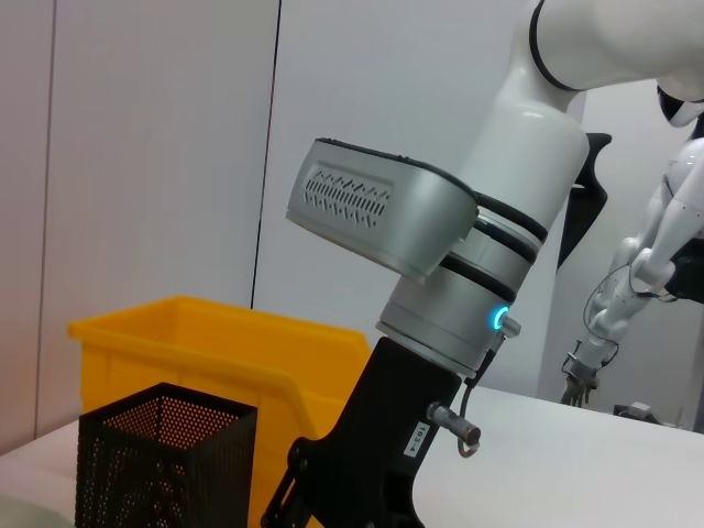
> Depth of point x=275, y=253 minus depth of point x=208, y=197?
14.4 centimeters
> Point x=487, y=398 or point x=646, y=273, farther from camera?
point x=646, y=273
> Judging by depth only, is point x=22, y=504 nearer to the viewer than point x=659, y=466?
yes
> what is distance of point x=309, y=447 to the camera
35.7 centimeters
